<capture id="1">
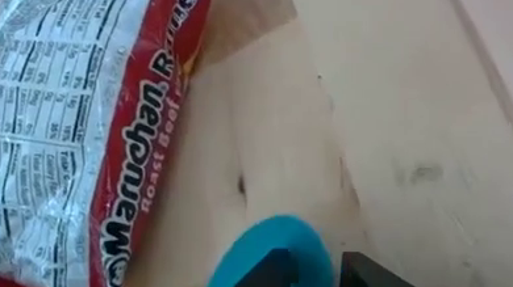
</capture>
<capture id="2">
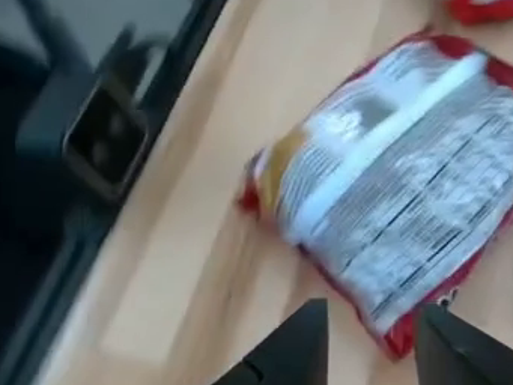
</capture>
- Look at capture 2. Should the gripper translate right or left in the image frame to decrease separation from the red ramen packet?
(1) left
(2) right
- 2
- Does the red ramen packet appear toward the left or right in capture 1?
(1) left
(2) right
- 1
